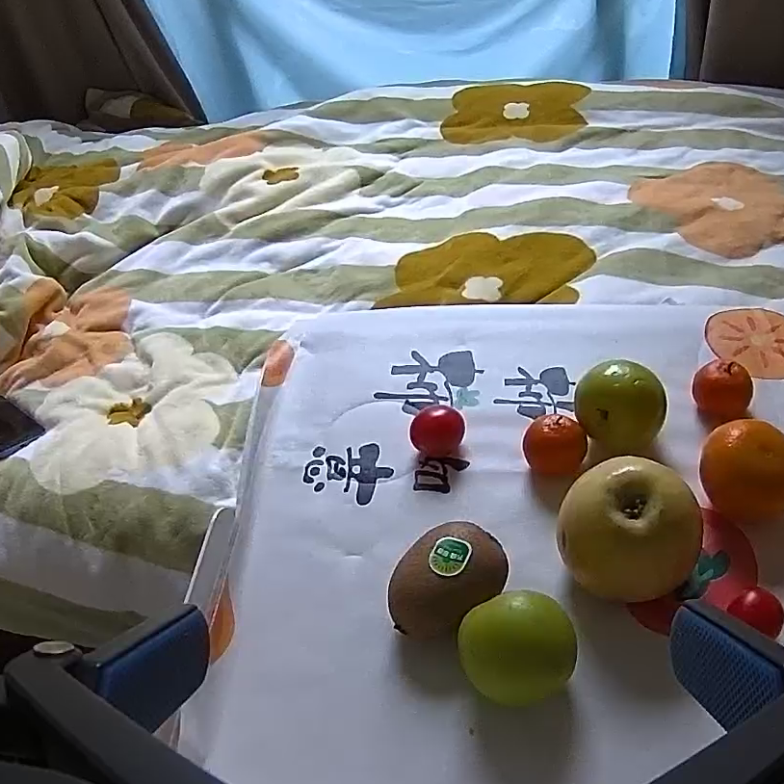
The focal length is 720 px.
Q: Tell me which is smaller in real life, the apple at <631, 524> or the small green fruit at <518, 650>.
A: the small green fruit
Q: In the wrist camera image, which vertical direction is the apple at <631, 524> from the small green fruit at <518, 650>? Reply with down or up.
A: up
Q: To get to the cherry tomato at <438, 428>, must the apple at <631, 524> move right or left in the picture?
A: left
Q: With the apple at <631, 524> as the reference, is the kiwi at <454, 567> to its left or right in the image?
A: left
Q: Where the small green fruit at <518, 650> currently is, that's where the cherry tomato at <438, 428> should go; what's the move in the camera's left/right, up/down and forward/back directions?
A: 0.034 meters right, 0.098 meters down, 0.124 meters back
